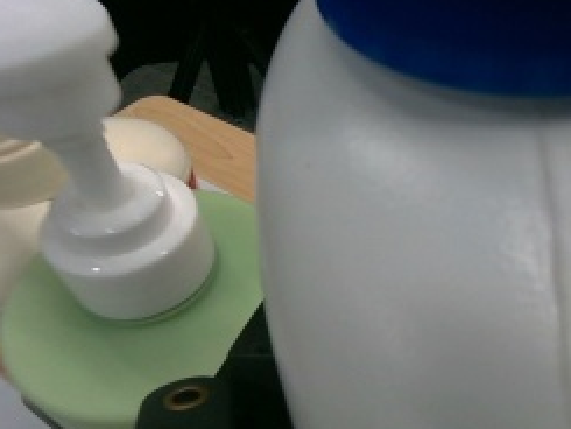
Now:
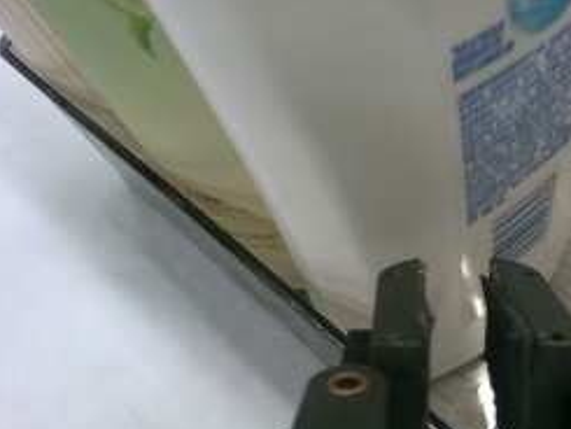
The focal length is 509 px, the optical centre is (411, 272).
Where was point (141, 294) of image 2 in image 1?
out of view
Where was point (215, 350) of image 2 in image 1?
out of view
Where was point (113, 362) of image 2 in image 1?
out of view
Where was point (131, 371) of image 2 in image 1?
out of view
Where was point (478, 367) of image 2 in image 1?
out of view
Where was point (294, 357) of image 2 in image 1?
out of view
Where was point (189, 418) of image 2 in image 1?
out of view
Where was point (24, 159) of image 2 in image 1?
out of view
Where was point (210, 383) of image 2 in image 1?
out of view
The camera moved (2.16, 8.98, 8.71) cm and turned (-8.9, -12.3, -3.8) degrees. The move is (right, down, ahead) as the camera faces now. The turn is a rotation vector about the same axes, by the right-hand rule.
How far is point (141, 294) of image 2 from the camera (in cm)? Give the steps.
In image 1: out of view, so can't triangulate
Depth ~ 21.4 cm
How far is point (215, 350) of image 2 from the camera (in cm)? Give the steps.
In image 1: out of view, so can't triangulate
Depth ~ 19.7 cm
